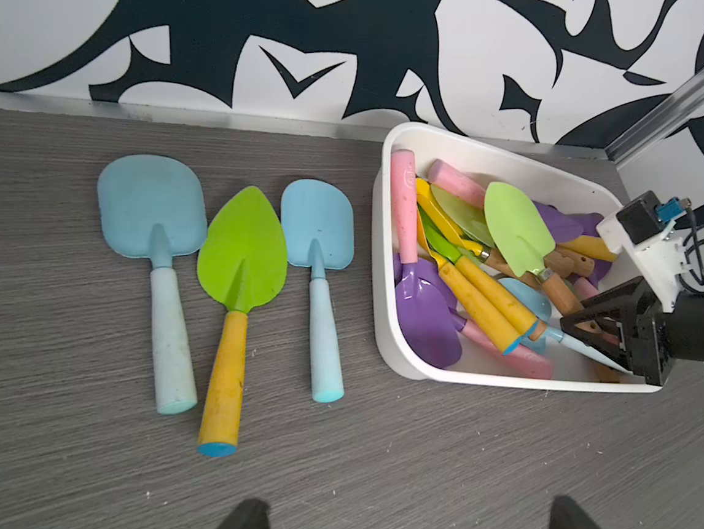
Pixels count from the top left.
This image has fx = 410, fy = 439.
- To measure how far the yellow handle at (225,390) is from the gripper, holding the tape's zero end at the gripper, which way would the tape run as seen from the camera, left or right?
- left
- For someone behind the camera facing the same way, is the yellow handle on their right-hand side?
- no
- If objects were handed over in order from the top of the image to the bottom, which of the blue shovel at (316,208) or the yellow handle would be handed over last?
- the yellow handle
